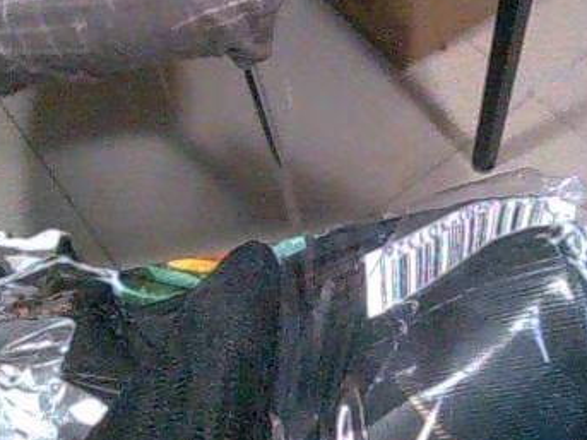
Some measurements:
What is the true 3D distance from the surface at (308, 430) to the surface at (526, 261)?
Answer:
~3.3 cm
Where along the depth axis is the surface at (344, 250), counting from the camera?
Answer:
~9.7 cm
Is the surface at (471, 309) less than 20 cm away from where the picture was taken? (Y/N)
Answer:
Y
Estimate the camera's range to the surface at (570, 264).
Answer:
~7.9 cm
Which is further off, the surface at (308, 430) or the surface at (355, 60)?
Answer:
The surface at (355, 60)
